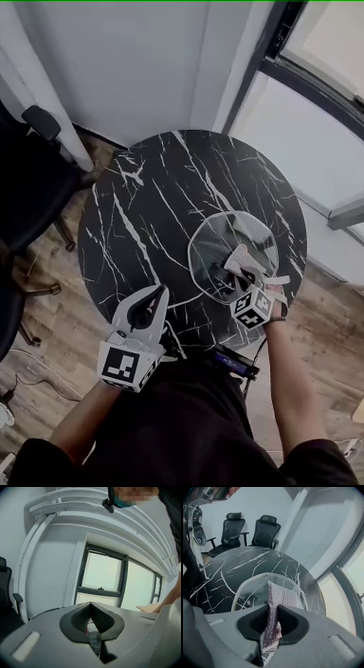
- I need the depth offset of point (309, 586) relative to point (271, 607), please. I need it in millimeters. Return JSON.
- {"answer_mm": 220}
- I need the depth offset of point (234, 569) relative to the lid at (247, 591), please. I need it in millimeters. Return JSON.
- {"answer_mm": 41}
- I need the depth offset of point (303, 598) relative to point (230, 579), please. I need it in millimeters. Return JSON.
- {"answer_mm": 50}
- Say the depth of point (263, 598). I need it in millimeters. Return JSON.
- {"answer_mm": 184}
